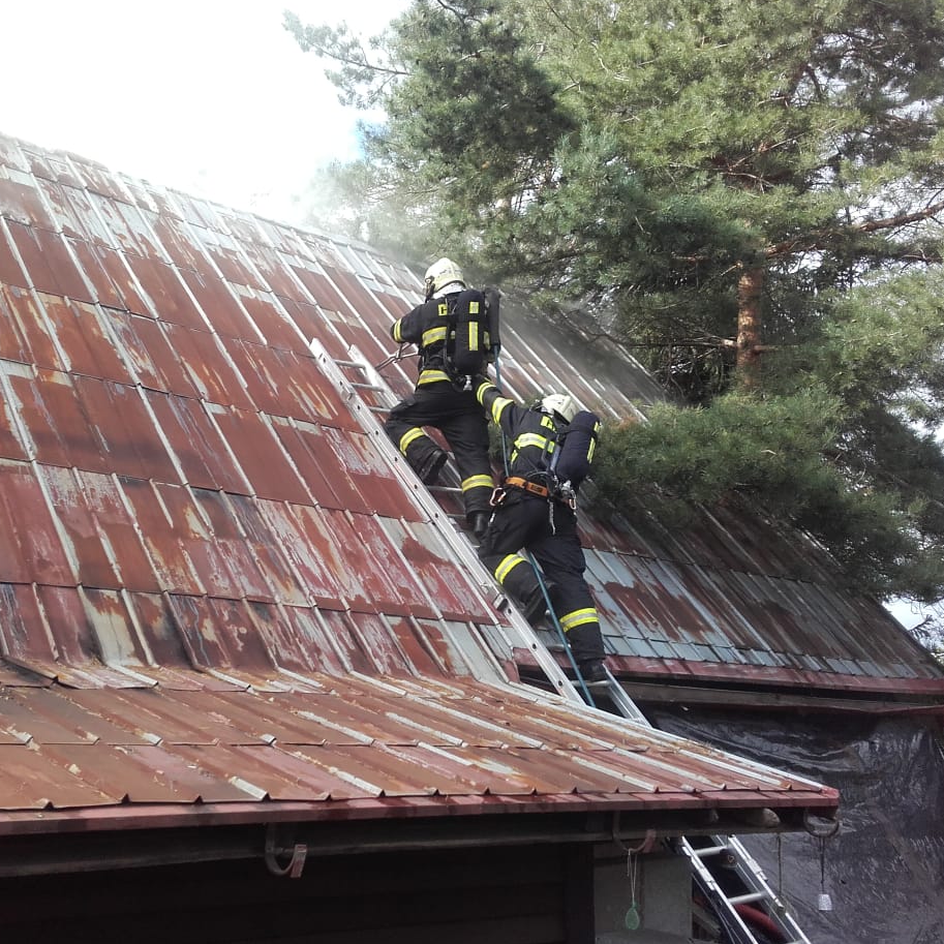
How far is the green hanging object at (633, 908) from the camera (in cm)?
504.3
